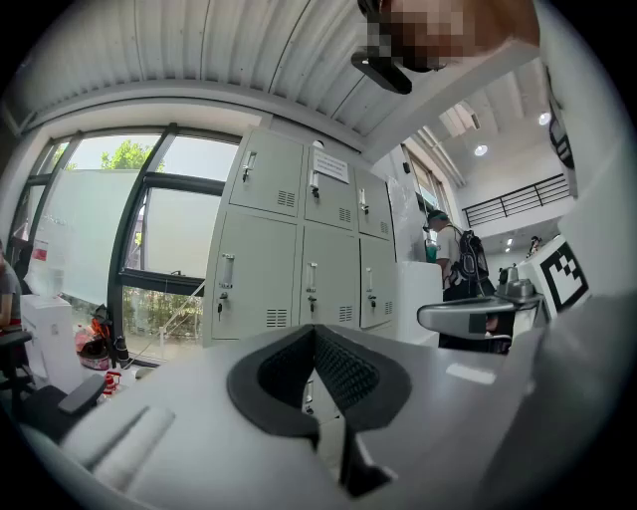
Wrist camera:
Is point (382, 123) nearer to the camera than point (243, 139), or the other way round? Answer in JSON.

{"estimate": "point (243, 139)"}

Which of these two is further from the camera: point (278, 119), point (224, 214)? Answer in JSON.

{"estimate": "point (278, 119)"}

Report the depth value at point (271, 239). Measure in centimetres. Answer in JSON.

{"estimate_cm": 51.8}

Distance of point (332, 374) from the lens (centimetres)? Answer in JSON.

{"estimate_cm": 7.7}

How far apart, point to point, are point (195, 159) and point (271, 239) (centimetres)? Answer in JSON.

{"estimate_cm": 145.3}

What's the depth of point (195, 159) in this frame (centimetres)? Answer in JSON.

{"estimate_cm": 108.3}

